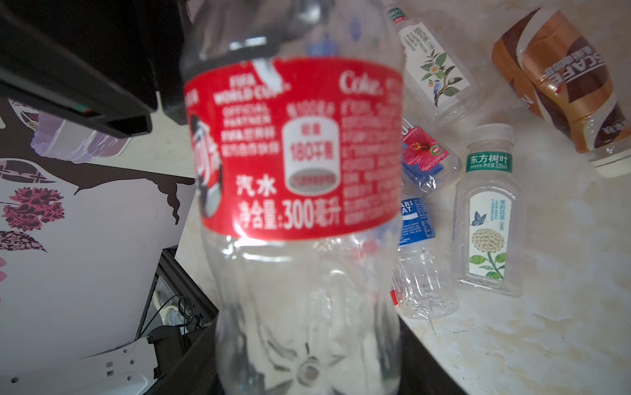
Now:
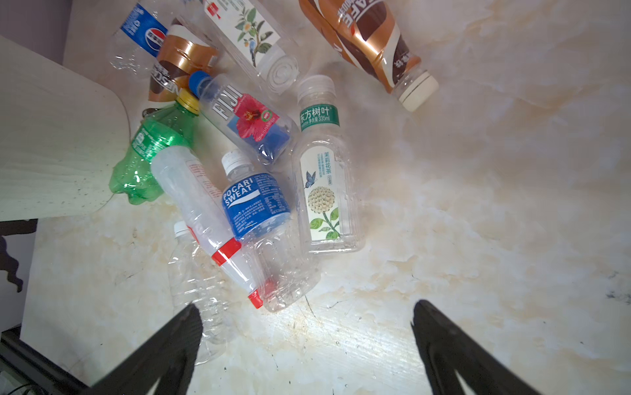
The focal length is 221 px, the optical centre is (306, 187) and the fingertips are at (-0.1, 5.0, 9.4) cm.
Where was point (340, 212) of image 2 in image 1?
[507, 258]
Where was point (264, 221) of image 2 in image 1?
[418, 241]
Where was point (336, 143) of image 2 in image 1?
[514, 194]
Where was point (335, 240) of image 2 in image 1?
[495, 280]
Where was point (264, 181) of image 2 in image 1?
[421, 206]
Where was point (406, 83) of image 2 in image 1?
[611, 150]
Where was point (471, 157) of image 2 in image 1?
out of view
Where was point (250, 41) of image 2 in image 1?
[435, 83]
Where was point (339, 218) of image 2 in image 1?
[505, 263]
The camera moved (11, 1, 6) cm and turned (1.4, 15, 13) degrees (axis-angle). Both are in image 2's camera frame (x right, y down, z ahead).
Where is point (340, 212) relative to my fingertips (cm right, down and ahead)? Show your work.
Same point in image 1: (507, 258)
Lens distortion: small
Corrected for the turn = (507, 258) rotated by (-1.4, -15, -13) degrees = (430, 218)
Shift in x = 430 − 340 = 90 px
Pixels from centre = 430 − 306 = 124 px
Depth = (focal length × move right − pixels from centre × move ahead) ÷ shift = (221 × 11 − 124 × 6) ÷ 90 = (2431 − 744) ÷ 90 = 1687 ÷ 90 = 18.7 cm
Right of the camera = (x − centre x) × depth ÷ focal length = (340 − 306) × 18.7 ÷ 221 = 2.9 cm
Down from the camera = (y − centre y) × depth ÷ focal length = (212 − 187) × 18.7 ÷ 221 = 2.1 cm
From the fingertips = (right, down, depth) − fingertips = (2.9, 2.1, 18.7) − (-0.1, 5.0, 9.4) = (3.0, -2.9, 9.3) cm
Between the fingers? no
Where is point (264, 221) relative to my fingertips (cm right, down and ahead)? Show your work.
Same point in image 1: (418, 241)
Lens distortion: small
Corrected for the turn = (418, 241) rotated by (-1.4, -15, -13) degrees = (362, 223)
Shift in x = 362 − 264 = 98 px
Pixels from centre = 362 − 306 = 56 px
Depth = (focal length × move right − pixels from centre × move ahead) ÷ shift = (221 × 11 − 56 × 6) ÷ 98 = (2431 − 336) ÷ 98 = 2095 ÷ 98 = 21.4 cm
Right of the camera ≈ -4.1 cm
Down from the camera ≈ 3.0 cm
From the fingertips = (right, down, depth) − fingertips = (-4.1, 3.0, 21.4) − (-0.1, 5.0, 9.4) = (-4.0, -2.0, 12.0) cm
Between the fingers? no
